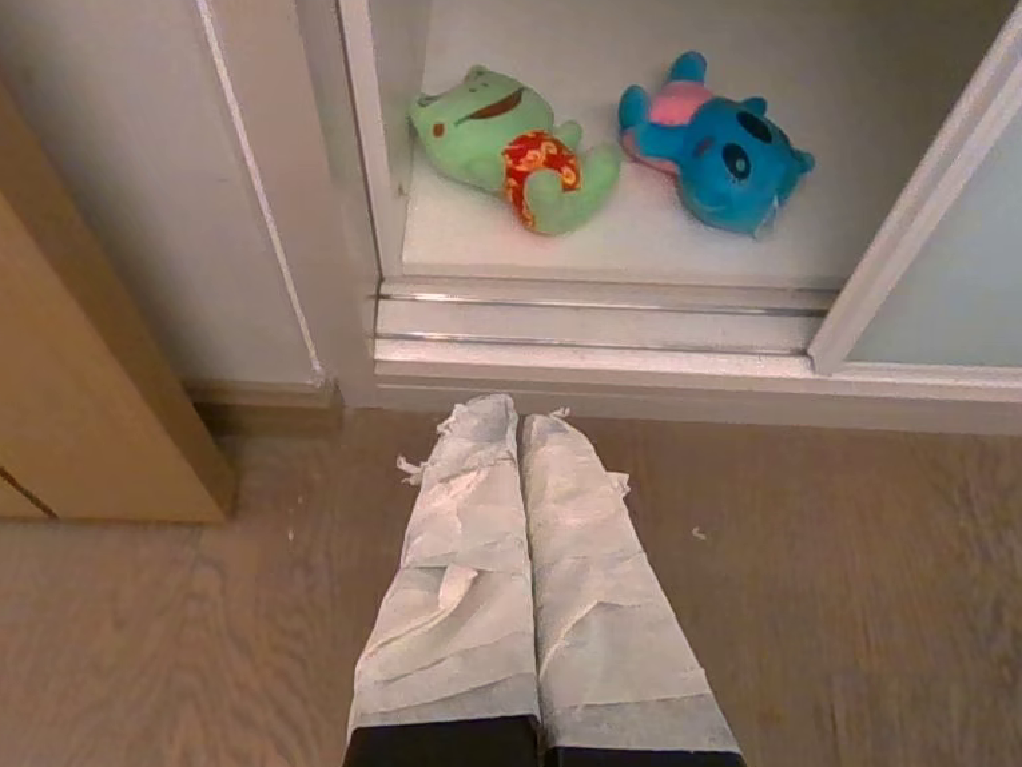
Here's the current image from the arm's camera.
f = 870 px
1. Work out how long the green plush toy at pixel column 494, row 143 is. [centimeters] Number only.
18.1
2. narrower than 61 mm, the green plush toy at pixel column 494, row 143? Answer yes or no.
no
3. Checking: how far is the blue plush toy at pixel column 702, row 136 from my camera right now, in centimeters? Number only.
73.2
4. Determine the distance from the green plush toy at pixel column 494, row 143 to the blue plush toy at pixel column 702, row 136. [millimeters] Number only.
175
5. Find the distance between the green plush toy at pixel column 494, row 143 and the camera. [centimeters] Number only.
75.4
